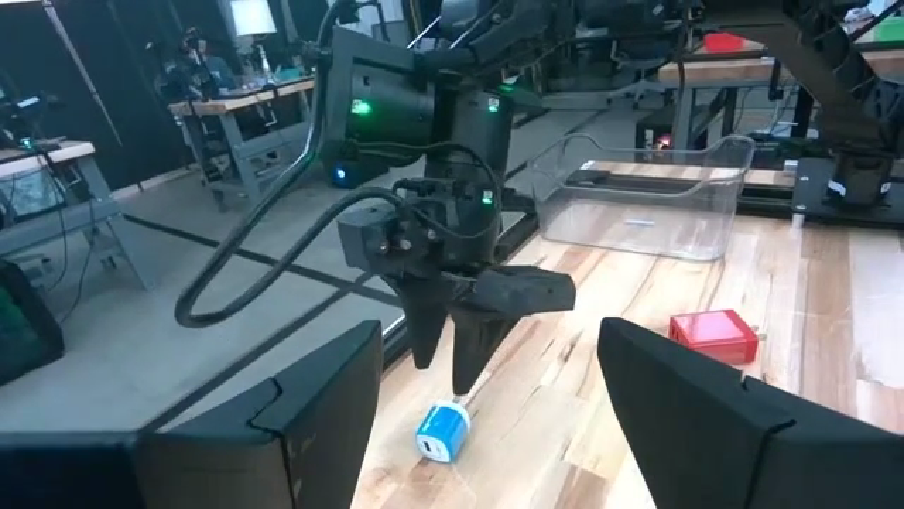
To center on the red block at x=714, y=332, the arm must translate right.
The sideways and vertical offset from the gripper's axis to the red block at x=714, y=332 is 8.4 in right and 5.4 in down.
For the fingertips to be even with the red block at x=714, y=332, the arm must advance 9.9 in.
